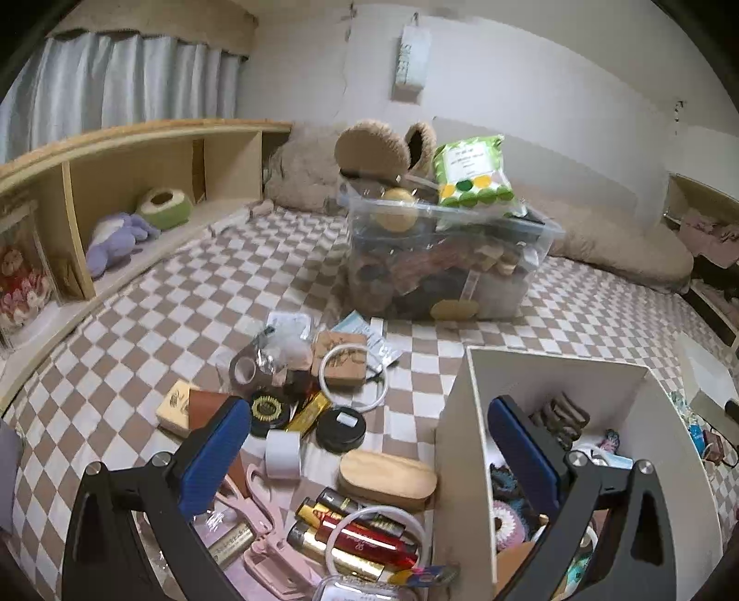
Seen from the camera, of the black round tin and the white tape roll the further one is the black round tin.
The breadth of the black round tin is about 5.0cm.
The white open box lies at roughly 20.1cm from the camera.
